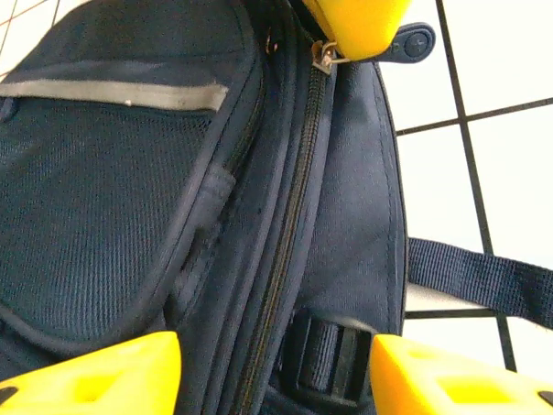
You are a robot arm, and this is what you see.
1. Can you see if the zipper @ 322,55 is left of the fingertips?
A. No
B. Yes
A.
2. Distance from the jaw tips to the zipper @ 322,55 along the approach axis?
A. 1.3 cm
B. 6.8 cm
C. 3.9 cm
D. 2.2 cm
B.
